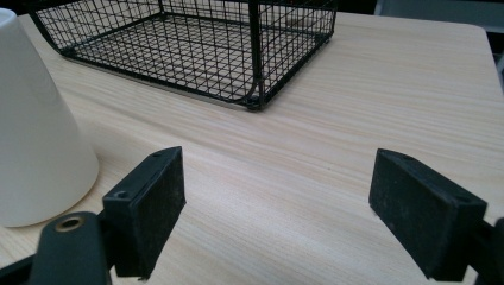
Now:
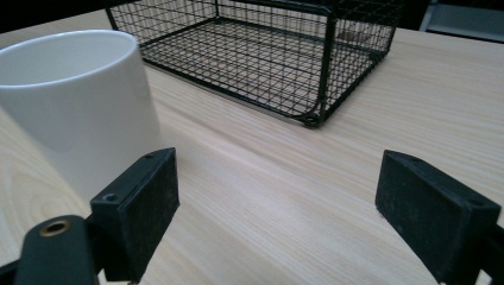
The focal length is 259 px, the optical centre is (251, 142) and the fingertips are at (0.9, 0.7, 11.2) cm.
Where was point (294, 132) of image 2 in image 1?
[236, 117]
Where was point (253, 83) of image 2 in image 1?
[194, 73]
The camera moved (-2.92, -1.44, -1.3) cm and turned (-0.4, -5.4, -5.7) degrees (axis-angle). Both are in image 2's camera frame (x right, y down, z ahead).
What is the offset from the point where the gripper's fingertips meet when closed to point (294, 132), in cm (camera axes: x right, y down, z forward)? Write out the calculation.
Match in image 1: (236, 117)
Lens distortion: small
Without the rotation = (236, 117) rotated by (0.4, 5.4, 5.7) degrees = (263, 115)
Parallax in x = 263 - 294 = -31 px
Pixels from centre = 263 - 251 = 12 px
Depth = (focal length * move right - pixels from centre * move ahead) / parallax = (259 * (-2.92) - 12 * (-1.3)) / (-31) = (-756.28 - (-15.6)) / (-31) = -740.68 / (-31) = 23.9 cm
Right of the camera = (x - centre x) * depth / focal length = (294 - 251) * 23.9 / 259 = 4.0 cm
Down from the camera = (y - centre y) * depth / focal length = (132 - 142) * 23.9 / 259 = -0.9 cm
Offset = (right, down, depth) - fingertips = (4.0, -0.9, 23.9) - (0.9, 0.7, 11.2) = (3.1, -1.6, 12.7) cm
Would the fingertips close on that exact spot? no
